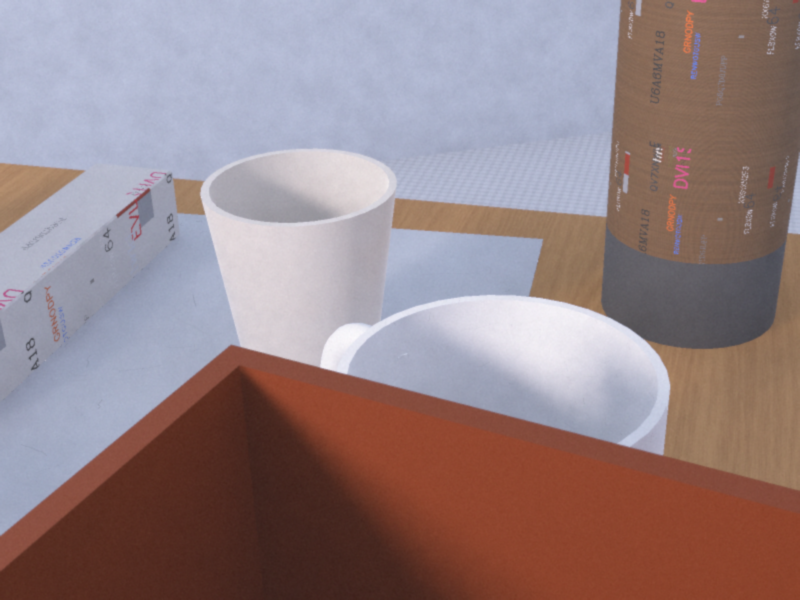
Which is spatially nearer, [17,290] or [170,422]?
[170,422]

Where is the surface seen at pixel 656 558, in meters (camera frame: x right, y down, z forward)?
(0.051, 0.051, 0.233)

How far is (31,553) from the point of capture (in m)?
0.212

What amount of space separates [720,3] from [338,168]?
0.520 ft

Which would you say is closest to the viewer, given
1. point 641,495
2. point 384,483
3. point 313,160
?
point 641,495

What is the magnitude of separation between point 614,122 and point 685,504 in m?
0.286

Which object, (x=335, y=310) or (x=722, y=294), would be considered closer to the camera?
(x=335, y=310)

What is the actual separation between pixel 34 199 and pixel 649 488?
500 millimetres

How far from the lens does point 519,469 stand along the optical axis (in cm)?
23.9

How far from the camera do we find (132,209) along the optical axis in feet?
1.813

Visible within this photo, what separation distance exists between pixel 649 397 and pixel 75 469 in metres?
0.218

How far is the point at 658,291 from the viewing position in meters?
0.488

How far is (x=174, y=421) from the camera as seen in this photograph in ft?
0.802

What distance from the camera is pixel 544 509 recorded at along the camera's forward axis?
0.790 feet

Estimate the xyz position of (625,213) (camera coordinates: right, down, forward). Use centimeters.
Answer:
(9.3, -3.6, 48.7)

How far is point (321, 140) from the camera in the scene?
297.7 centimetres

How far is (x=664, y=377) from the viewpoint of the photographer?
31.5 centimetres
